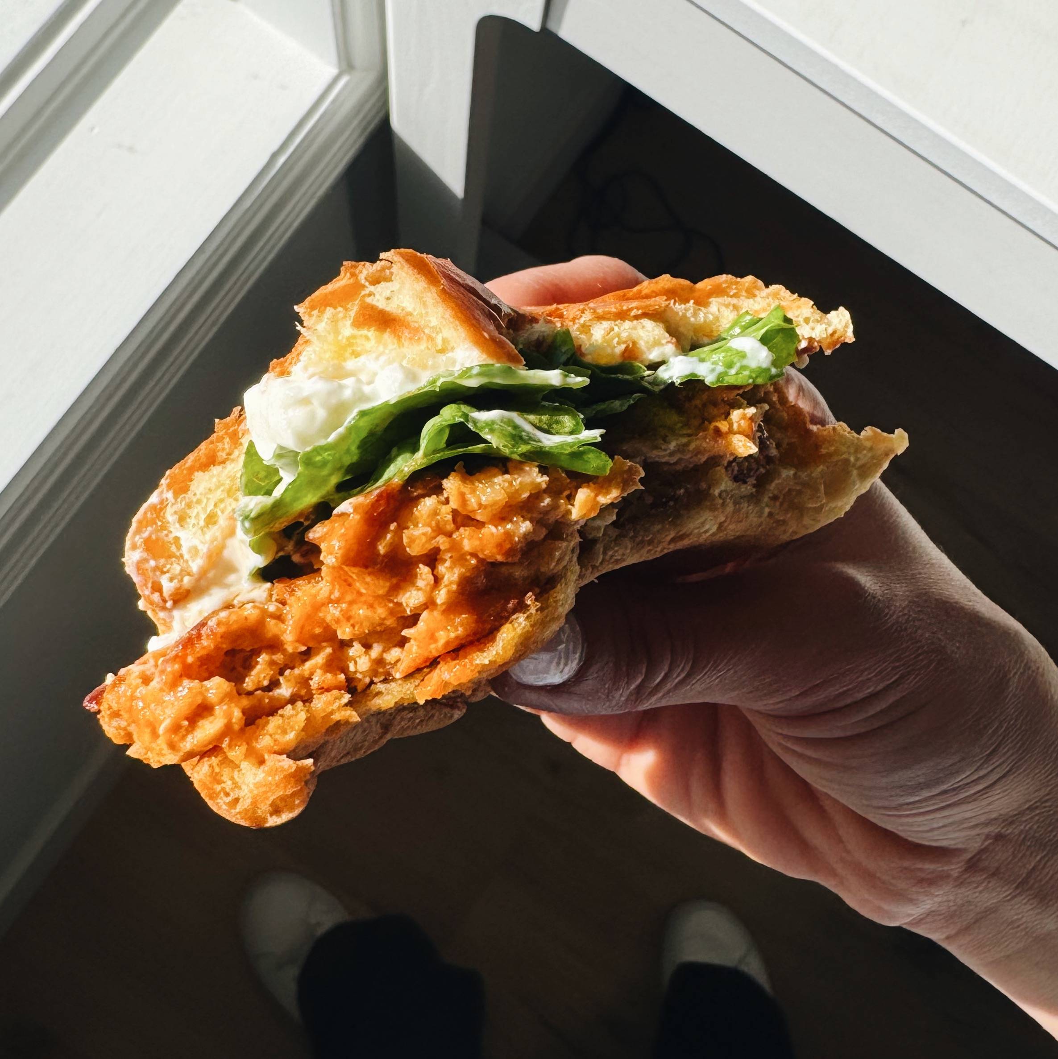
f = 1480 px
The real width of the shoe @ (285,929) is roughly 11 cm.
